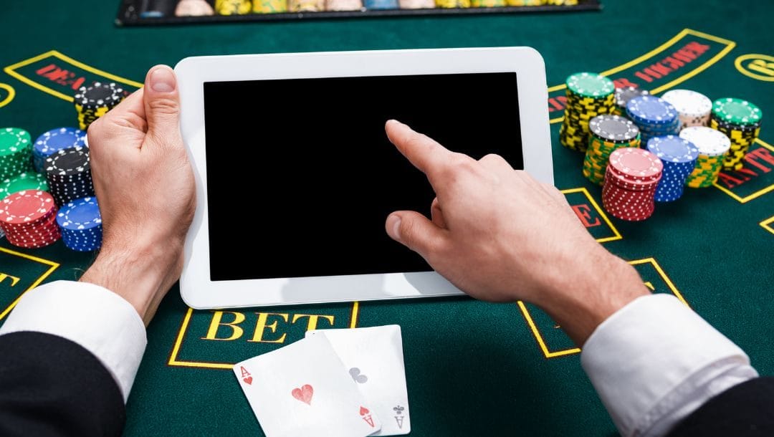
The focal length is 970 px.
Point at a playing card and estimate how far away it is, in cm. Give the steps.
Pixel: (305, 392)
Opposite edges: (235, 365), (379, 423)
Apparent span = √((379 - 235)² + (423 - 365)²) = 155 px
True span ≈ 9.3 cm
Distance from the camera = focal length × true span / apparent span = 970 × 9.3 / 155 = 58.2 cm
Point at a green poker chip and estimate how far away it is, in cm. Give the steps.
Pixel: (737, 112)
Opposite edges: (712, 106), (762, 116)
Apparent span = √((762 - 712)² + (116 - 106)²) = 51 px
True span ≈ 4.1 cm
Distance from the camera = focal length × true span / apparent span = 970 × 4.1 / 51 = 78.0 cm
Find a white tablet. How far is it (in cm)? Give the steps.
Pixel: (337, 165)
Opposite edges: (188, 236), (544, 75)
Apparent span = √((544 - 188)² + (236 - 75)²) = 391 px
True span ≈ 25.6 cm
Distance from the camera = focal length × true span / apparent span = 970 × 25.6 / 391 = 63.5 cm
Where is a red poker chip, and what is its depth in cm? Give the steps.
Pixel: (636, 163)
Opposite edges: (610, 157), (663, 169)
Apparent span = √((663 - 610)² + (169 - 157)²) = 54 px
True span ≈ 4.0 cm
Distance from the camera = focal length × true span / apparent span = 970 × 4.0 / 54 = 71.9 cm
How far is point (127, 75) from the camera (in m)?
0.899
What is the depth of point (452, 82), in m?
0.642
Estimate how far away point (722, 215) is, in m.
0.735
